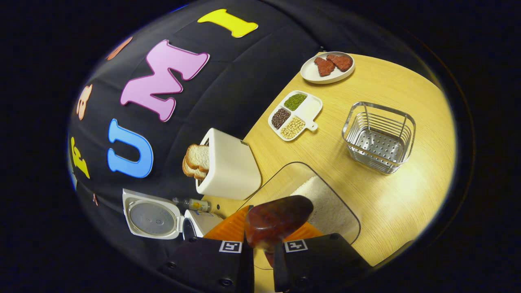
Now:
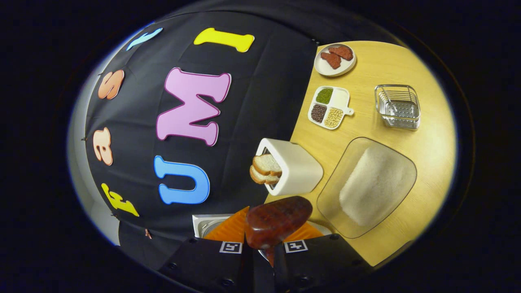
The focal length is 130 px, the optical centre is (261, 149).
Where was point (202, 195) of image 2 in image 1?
[143, 170]
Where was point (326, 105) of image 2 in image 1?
[291, 112]
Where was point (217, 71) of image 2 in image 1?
[199, 50]
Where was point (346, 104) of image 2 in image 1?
[313, 117]
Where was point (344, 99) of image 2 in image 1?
[313, 111]
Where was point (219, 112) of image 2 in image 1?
[181, 90]
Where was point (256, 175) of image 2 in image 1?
[186, 166]
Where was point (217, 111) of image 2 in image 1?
[180, 88]
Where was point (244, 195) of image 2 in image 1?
[183, 181]
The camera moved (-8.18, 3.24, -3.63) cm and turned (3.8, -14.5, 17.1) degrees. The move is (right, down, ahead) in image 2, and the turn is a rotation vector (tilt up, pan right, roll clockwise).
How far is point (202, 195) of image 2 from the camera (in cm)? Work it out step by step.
Same point in image 1: (143, 170)
Lens distortion: too large to triangulate
Depth by eye ~ 59.1 cm
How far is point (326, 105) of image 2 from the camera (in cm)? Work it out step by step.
Same point in image 1: (291, 112)
Lens distortion: too large to triangulate
Depth by eye ~ 37.7 cm
